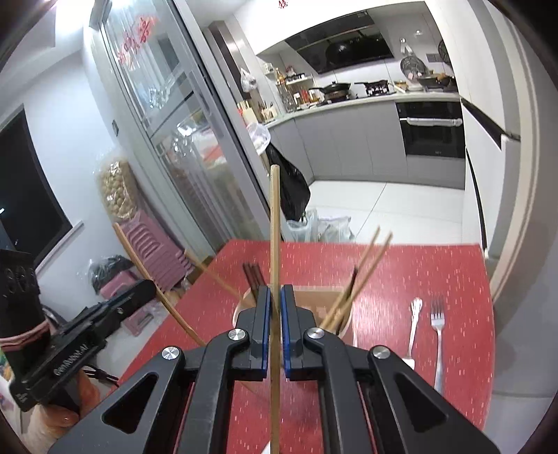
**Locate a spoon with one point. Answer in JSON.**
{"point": [414, 321]}

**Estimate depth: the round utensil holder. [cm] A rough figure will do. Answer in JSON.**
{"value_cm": 22}

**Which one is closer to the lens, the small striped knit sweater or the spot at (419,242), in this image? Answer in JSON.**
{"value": null}

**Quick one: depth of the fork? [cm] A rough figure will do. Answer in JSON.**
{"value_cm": 24}

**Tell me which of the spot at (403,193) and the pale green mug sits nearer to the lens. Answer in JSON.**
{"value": null}

